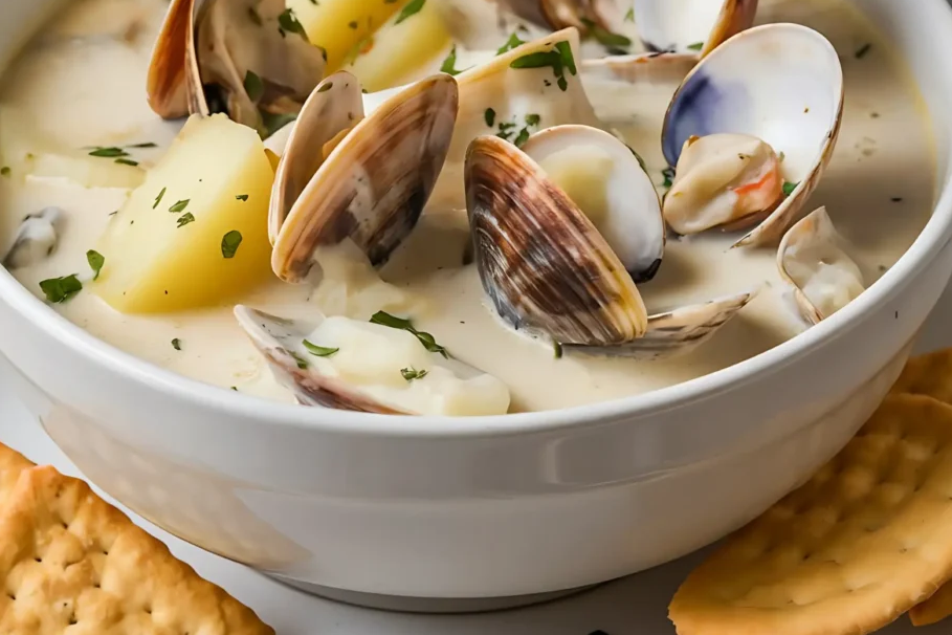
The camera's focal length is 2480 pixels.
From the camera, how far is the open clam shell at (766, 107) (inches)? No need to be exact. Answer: 15 inches
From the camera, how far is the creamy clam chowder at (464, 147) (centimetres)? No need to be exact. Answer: 38 centimetres
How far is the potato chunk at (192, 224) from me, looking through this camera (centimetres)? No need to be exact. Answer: 36 centimetres
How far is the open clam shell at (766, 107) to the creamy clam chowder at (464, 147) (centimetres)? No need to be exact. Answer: 5 centimetres
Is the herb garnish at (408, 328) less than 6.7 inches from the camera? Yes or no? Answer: No
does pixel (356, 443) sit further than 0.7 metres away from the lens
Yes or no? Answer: No
